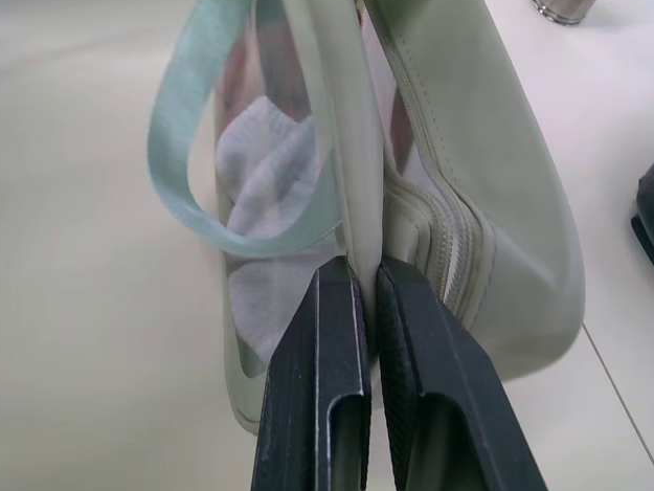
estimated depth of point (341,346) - 6.5 centimeters.
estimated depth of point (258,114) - 17.0 centimeters.
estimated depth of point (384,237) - 9.9 centimeters.
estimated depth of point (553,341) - 10.1 centimeters.
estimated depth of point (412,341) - 6.6 centimeters.
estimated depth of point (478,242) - 9.7 centimeters.
